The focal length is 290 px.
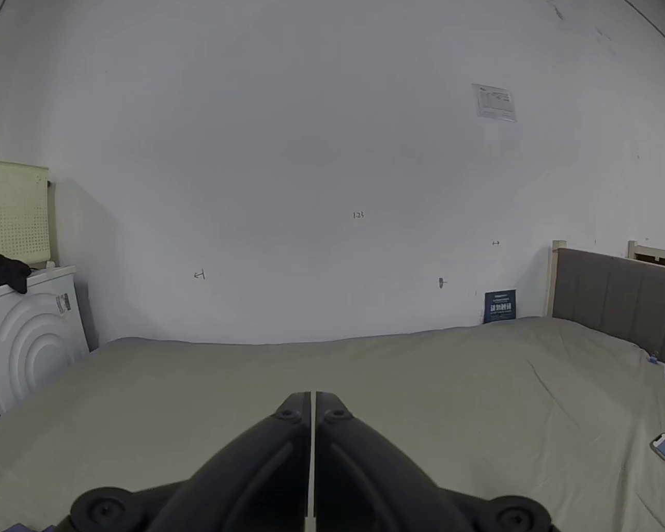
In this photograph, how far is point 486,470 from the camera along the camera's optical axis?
0.39 meters

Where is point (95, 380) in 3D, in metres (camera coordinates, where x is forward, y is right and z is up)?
(0.667, -0.737, -0.356)

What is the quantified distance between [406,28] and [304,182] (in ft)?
2.83

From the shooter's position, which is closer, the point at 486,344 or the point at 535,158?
the point at 486,344

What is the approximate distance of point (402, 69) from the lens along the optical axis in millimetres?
1024

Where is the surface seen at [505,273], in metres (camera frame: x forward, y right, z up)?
(1.173, 0.774, -0.029)

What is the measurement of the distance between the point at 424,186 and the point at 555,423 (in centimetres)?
92.3

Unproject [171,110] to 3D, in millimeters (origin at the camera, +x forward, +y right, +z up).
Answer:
(988, -658, 656)

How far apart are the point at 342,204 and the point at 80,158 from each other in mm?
1251

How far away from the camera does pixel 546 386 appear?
60.0cm

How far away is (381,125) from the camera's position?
1055 mm

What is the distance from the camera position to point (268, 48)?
0.98m

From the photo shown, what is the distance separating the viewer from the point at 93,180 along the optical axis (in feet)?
3.28

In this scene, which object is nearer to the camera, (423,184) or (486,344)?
(486,344)

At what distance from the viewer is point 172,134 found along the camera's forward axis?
1004 mm

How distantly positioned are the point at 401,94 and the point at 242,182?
72.9 centimetres

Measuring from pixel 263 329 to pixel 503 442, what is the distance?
0.93 metres

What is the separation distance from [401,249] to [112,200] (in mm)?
1247

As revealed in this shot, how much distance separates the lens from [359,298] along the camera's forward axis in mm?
1143

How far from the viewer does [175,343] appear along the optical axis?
1.02 metres
